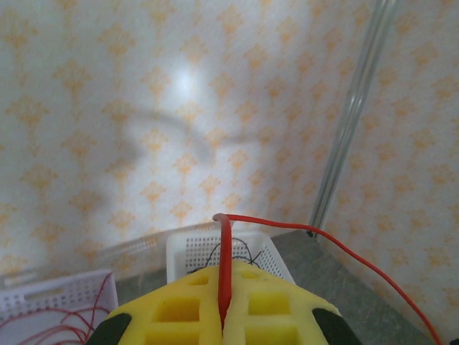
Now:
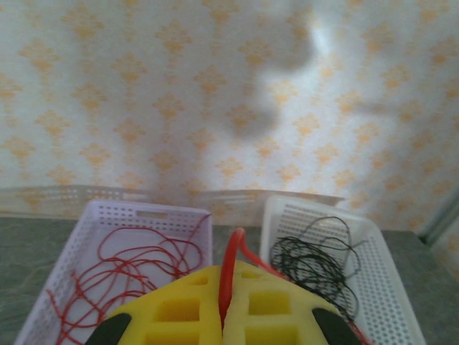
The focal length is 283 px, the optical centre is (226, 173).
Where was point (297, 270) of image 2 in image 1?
hidden
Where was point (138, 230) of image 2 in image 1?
[32, 315]
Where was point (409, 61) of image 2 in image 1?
[253, 98]
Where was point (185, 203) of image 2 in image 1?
[84, 268]
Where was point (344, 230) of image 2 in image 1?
[243, 247]
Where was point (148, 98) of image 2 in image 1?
[12, 174]
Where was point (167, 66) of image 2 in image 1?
[27, 139]
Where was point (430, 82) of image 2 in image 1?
[273, 110]
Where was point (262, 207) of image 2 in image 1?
[164, 248]
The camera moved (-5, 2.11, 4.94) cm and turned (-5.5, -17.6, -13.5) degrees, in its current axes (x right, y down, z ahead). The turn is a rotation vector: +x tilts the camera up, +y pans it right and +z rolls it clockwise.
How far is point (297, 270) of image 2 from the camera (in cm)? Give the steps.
In image 1: hidden, so can't triangulate
Depth by eye ≈ 61.9 cm
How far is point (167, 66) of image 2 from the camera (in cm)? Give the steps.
In image 1: (27, 139)
Lens distortion: small
Corrected for the turn = (27, 139) rotated by (5.5, 17.6, 13.5) degrees = (147, 87)
Disparity in y = 87 - 66 = 21 px
Pixels from centre = 87 - 173 = -86 px
Depth = (focal length * move down - pixels from centre * move ahead) / disparity = (283 * 2.11 - (-86) * 4.94) / 21 = (597.13 - (-424.84)) / 21 = 1021.97 / 21 = 48.7 cm
